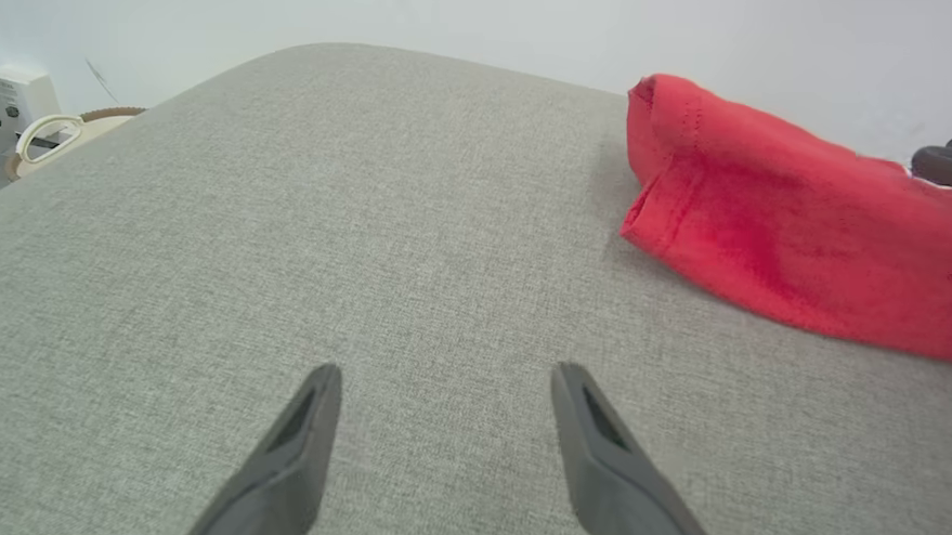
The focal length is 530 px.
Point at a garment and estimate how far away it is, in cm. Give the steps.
Location: (786, 235)
Opposite edges: (843, 338), (909, 173)
Size in the image = sqrt((909 - 843)^2 + (338 - 173)^2) = 178 px
Actual size ≈ 6.7 cm
Distance from the camera = focal length * actual size / size in the image = 530 * 6.7 / 178 = 19.9 cm
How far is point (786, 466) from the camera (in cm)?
16.8
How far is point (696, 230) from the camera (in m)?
0.207
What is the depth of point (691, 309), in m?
0.209
